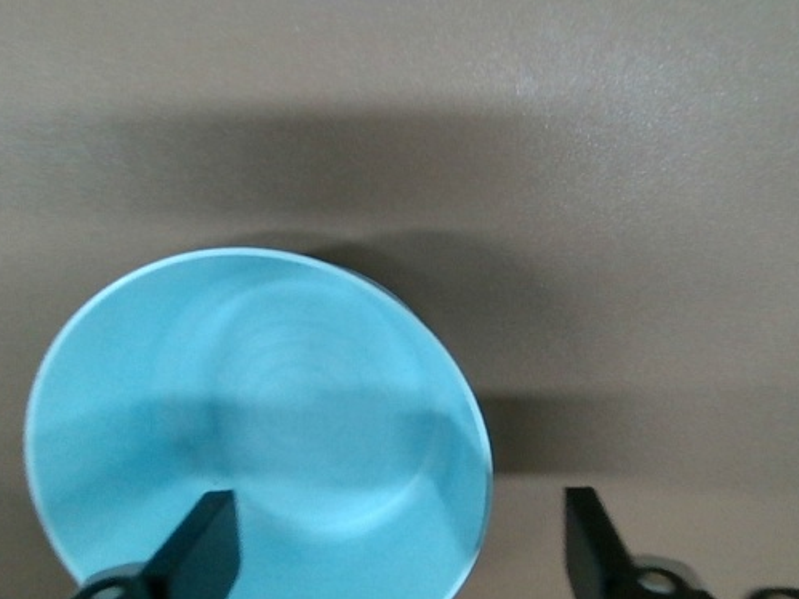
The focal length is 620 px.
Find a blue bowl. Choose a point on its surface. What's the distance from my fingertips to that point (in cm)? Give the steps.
Where the fingertips would meet: pixel (401, 510), depth: about 16.4 cm
Blue bowl: pixel (263, 373), depth: about 20.2 cm
Forward = object depth - fingertip depth = 20.2 - 16.4 = 3.8 cm
Right of the fingertips: about -4.8 cm
Down from the fingertips: about -3.1 cm
Total distance = sqrt(forward^2 + right^2 + down^2) = sqrt(3.8^2 + (-4.8)^2 + (-3.1)^2) = 6.9 cm
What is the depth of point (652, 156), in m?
0.182
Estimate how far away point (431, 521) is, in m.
0.188
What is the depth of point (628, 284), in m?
0.190
